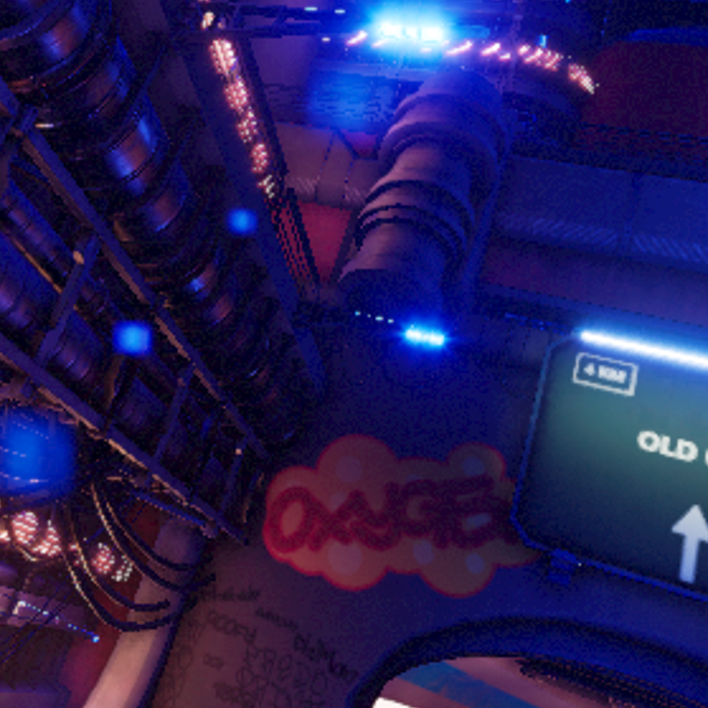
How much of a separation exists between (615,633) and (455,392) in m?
6.90

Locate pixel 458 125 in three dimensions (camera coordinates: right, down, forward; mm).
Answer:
(2673, -6337, 22670)

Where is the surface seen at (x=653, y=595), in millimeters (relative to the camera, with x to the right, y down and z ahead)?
(6653, 5459, 21427)

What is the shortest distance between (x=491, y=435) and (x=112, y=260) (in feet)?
45.8

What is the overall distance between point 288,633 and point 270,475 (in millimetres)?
4025

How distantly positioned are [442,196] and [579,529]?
8772 mm

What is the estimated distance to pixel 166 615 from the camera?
20.3 metres

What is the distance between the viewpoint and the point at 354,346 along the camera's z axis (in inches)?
954

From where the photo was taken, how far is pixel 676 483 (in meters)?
21.6

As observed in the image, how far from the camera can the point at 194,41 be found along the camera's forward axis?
32.2 ft

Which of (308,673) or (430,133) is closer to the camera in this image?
(308,673)

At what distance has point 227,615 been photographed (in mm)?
21804

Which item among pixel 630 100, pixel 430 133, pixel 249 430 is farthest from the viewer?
pixel 630 100

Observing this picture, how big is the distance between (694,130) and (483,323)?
65.9 feet

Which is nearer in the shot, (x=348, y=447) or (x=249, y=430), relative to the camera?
(x=249, y=430)

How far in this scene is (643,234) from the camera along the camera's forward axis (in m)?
26.4

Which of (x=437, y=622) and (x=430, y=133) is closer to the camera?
(x=437, y=622)

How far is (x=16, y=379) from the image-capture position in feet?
32.0

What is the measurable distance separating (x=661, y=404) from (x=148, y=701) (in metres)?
14.8

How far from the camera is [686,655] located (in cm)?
2230

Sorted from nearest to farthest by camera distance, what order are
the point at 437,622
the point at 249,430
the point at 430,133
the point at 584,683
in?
1. the point at 249,430
2. the point at 437,622
3. the point at 430,133
4. the point at 584,683

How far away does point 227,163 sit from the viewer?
12419mm

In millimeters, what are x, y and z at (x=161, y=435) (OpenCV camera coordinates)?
(-3601, 1455, 14690)
